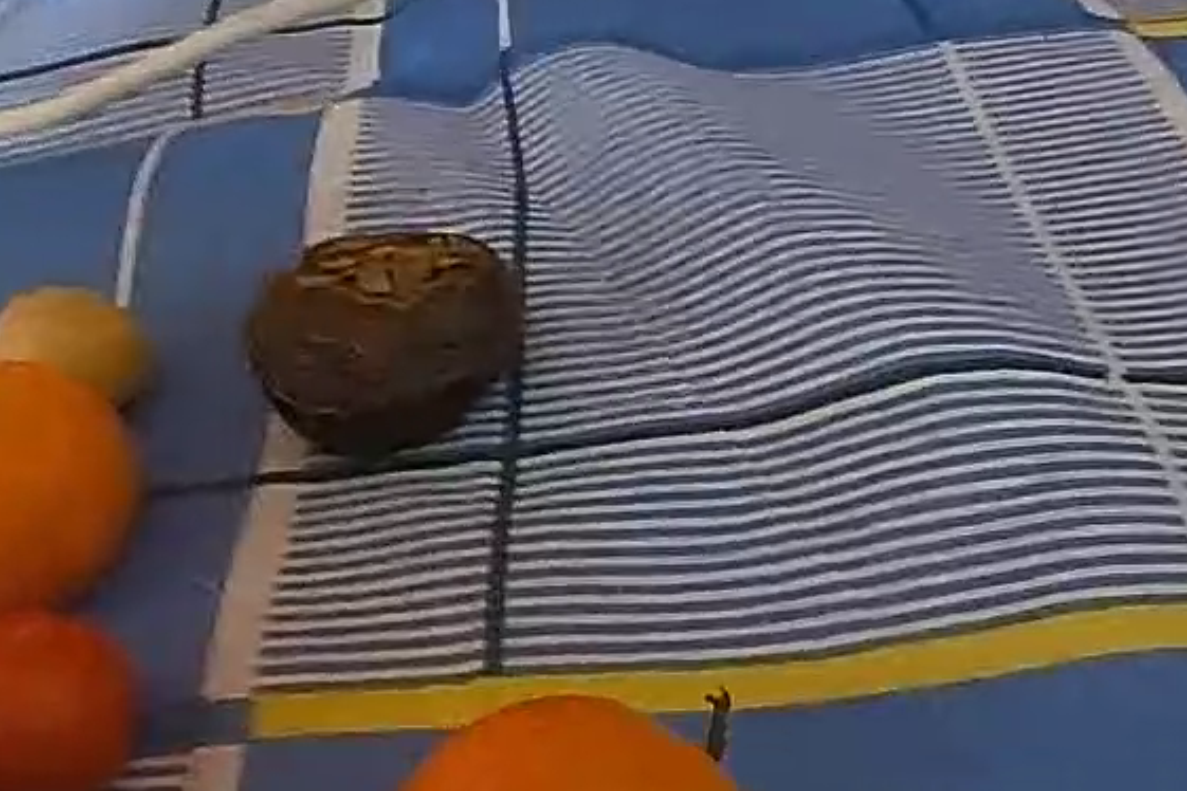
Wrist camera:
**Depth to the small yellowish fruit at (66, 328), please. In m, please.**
Approximately 0.209 m.

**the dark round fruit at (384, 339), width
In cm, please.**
Maybe 4.2 cm.

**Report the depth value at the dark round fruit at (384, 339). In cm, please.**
It's roughly 19.2 cm from the lens.

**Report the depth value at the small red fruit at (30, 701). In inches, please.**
About 6.0 in.

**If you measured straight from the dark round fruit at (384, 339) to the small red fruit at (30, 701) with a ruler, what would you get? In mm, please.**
75 mm or so.

